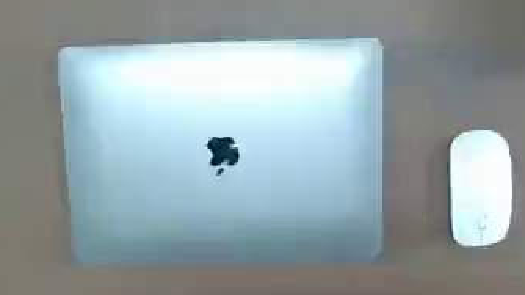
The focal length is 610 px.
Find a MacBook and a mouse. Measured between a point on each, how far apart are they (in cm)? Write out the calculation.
MacBook: at (220, 149), depth: about 58.3 cm
Mouse: at (481, 189), depth: about 57.9 cm
Gap in the image plane: about 25.3 cm
Depth gap = 58.3 - 57.9 = 0.4 cm
Distance = sqrt(gap in the image plane^2 + depth gap^2) = sqrt(25.3^2 + 0.4^2) = 25.3 cm
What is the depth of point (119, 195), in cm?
59.2
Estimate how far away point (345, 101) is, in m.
0.575
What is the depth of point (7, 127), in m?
0.585
